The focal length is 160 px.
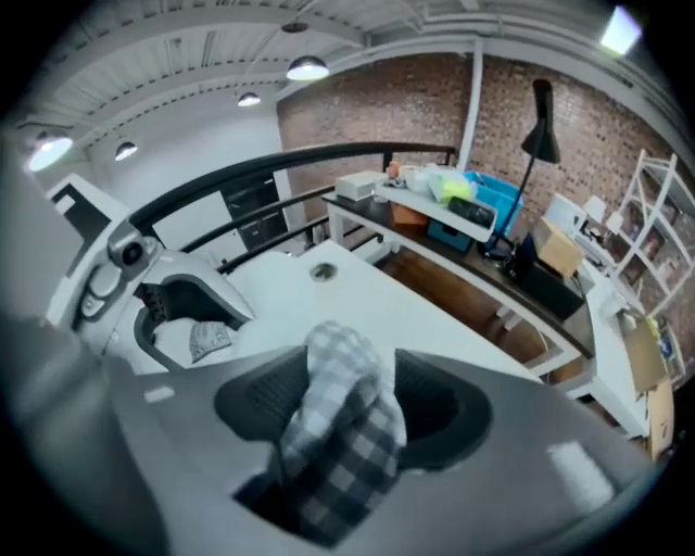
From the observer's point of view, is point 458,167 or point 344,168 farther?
point 344,168

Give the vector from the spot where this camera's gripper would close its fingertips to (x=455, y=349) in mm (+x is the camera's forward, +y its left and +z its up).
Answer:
(129, -190, -81)

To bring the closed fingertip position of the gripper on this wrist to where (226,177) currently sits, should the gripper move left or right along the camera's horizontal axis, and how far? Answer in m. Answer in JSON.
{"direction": "left", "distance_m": 0.442}

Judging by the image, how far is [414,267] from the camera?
1476mm

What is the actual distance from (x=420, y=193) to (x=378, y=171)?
288.5cm

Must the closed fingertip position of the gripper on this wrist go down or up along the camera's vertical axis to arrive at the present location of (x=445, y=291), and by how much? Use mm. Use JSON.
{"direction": "down", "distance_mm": 123}

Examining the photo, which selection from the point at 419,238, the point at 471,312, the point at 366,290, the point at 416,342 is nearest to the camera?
the point at 416,342

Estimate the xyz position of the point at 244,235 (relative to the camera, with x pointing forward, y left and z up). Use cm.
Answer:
(542.9, 384.2, 133.1)

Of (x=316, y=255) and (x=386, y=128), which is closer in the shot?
(x=316, y=255)

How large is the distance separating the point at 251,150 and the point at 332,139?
303.5cm

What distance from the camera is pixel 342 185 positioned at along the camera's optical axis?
0.703 metres

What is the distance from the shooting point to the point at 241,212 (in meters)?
5.015

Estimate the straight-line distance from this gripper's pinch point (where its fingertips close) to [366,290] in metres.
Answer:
0.233

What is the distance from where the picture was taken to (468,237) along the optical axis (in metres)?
0.392

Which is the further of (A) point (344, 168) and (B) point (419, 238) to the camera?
(A) point (344, 168)

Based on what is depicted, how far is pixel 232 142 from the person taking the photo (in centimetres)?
357.5

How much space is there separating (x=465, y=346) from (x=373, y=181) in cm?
72.1

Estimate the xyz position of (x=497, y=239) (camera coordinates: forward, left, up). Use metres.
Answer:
(0.377, -0.435, 0.092)

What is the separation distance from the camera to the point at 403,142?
103.7 cm

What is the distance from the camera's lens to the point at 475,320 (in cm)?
106.3

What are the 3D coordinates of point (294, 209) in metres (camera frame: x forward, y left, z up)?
(5.673, 1.976, 2.283)

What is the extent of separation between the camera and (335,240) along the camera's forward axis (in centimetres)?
91.7

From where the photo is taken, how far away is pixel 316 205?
16.821 ft

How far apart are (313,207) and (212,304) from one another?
5.760 m

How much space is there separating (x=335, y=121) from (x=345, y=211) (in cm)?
369.0

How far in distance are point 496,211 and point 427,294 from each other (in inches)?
36.70

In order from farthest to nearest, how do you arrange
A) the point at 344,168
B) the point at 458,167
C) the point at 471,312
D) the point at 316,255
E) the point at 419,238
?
the point at 344,168, the point at 458,167, the point at 471,312, the point at 419,238, the point at 316,255
